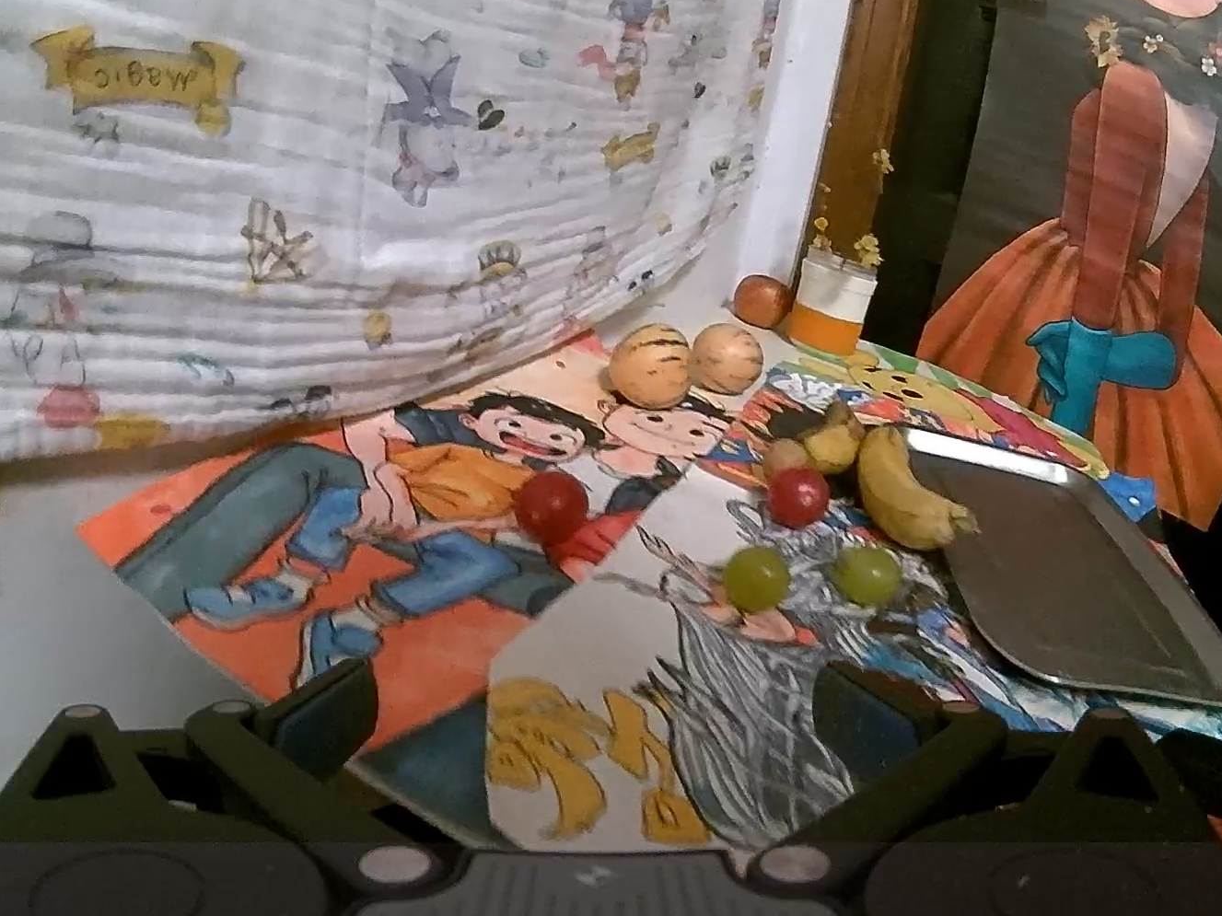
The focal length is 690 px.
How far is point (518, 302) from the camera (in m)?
0.348
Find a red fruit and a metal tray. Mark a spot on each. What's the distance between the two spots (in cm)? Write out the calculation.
Red fruit: pixel (800, 492), depth ≈ 30.8 cm
Metal tray: pixel (1061, 584), depth ≈ 32.4 cm
Difference in the image plane ≈ 17.9 cm
Depth difference = 32.4 - 30.8 = 1.6 cm
Distance = √(difference in the image plane² + depth difference²) = √(17.9² + 1.6²) = 18.0 cm
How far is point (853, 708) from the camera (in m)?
0.115
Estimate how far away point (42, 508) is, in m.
0.177
